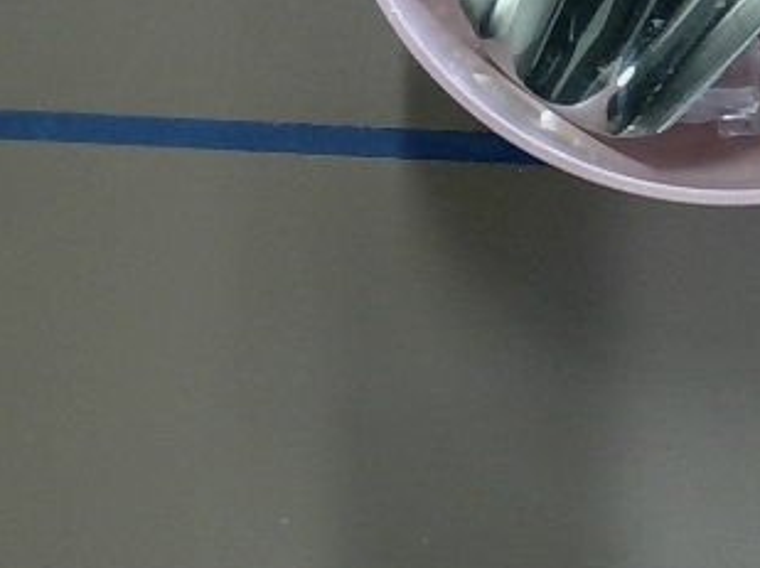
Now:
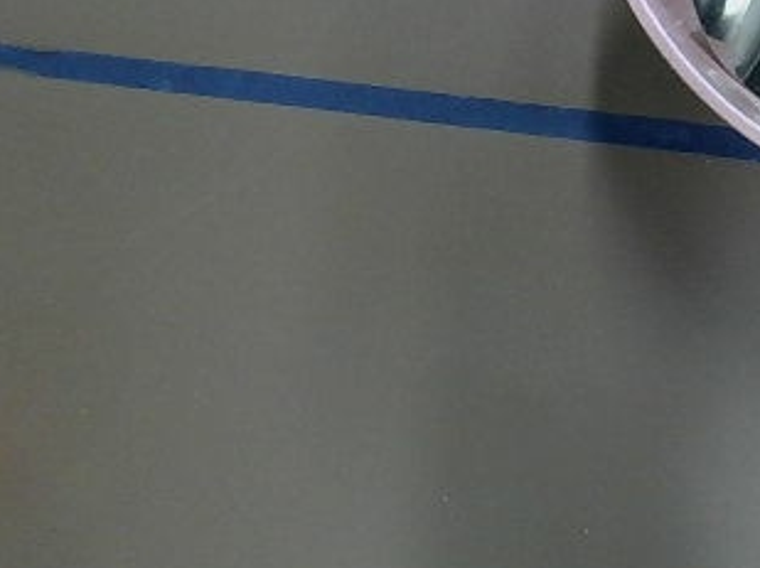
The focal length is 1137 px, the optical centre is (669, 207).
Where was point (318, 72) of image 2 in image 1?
[129, 108]
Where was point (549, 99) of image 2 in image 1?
[361, 120]
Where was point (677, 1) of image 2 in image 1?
[453, 11]
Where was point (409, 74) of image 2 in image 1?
[220, 105]
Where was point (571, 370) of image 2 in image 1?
[399, 384]
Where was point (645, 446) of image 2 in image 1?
[476, 453]
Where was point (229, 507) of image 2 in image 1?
[64, 549]
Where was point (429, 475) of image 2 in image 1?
[263, 500]
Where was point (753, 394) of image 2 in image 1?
[579, 393]
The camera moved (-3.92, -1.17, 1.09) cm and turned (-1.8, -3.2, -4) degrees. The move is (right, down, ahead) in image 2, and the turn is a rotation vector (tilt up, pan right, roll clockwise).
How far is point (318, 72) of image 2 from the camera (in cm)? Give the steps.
In image 1: (129, 108)
Lens distortion: small
Without the rotation = (129, 108) rotated by (1.8, 3.2, 4) degrees = (212, 40)
Parallax in x = 212 - 318 = -106 px
Pixels from centre = 212 - 669 = -457 px
Depth = (focal length · move right - pixels from centre · move ahead) / parallax = (1137 · (-3.92) - (-457) · 1.09) / (-106) = (-4457.04 - (-498.13)) / (-106) = -3958.91 / (-106) = 37.3 cm
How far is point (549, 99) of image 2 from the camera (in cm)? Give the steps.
In image 1: (361, 120)
Lens distortion: small
Without the rotation = (361, 120) rotated by (1.8, 3.2, 4) degrees = (435, 66)
Parallax in x = 435 - 549 = -114 px
Pixels from centre = 435 - 669 = -234 px
Depth = (focal length · move right - pixels from centre · move ahead) / parallax = (1137 · (-3.92) - (-234) · 1.09) / (-114) = (-4457.04 - (-255.06)) / (-114) = -4201.98 / (-114) = 36.9 cm
